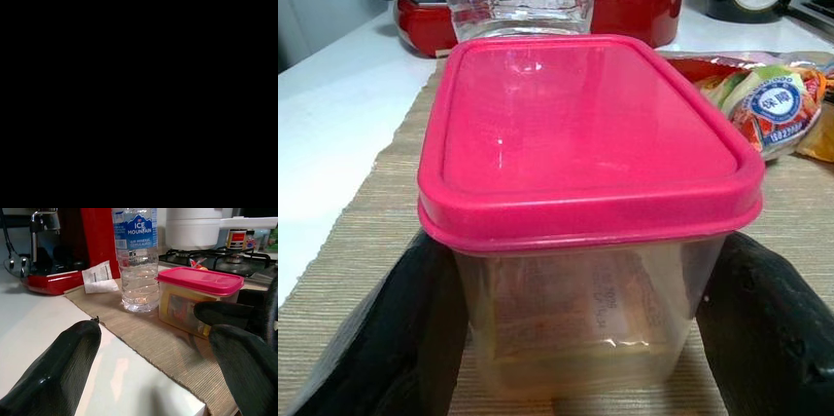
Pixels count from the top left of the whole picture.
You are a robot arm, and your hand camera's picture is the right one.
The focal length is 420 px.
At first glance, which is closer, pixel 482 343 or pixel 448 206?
pixel 448 206

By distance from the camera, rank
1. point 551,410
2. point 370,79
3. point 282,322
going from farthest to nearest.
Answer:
1. point 370,79
2. point 282,322
3. point 551,410

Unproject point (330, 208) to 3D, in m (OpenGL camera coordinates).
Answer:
(-0.100, 0.000, -0.183)

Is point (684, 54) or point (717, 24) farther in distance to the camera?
point (717, 24)

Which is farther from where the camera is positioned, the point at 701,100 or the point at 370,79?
the point at 370,79

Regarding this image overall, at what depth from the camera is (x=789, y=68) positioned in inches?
7.24

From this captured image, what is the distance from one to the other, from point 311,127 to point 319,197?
0.085m

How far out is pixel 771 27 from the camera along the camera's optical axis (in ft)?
1.363

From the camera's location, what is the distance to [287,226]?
0.173m

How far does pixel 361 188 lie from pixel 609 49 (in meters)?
0.131

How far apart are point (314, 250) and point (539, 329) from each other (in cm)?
11.2

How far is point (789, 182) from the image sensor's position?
19.2 cm

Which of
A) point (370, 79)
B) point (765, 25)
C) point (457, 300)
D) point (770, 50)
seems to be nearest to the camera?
point (457, 300)

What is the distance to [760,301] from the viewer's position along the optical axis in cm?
7.0

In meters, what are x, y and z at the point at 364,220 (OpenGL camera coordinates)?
(-0.080, -0.005, -0.174)

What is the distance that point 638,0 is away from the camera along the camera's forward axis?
0.328m

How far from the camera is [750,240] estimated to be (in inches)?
3.38

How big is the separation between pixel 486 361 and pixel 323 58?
36.4 cm

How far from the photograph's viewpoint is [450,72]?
117mm

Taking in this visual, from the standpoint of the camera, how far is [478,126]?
94 mm

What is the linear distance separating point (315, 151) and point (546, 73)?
167 mm

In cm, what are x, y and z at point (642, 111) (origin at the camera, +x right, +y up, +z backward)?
(2.1, 2.3, -9.8)

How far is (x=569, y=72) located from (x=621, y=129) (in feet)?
0.120
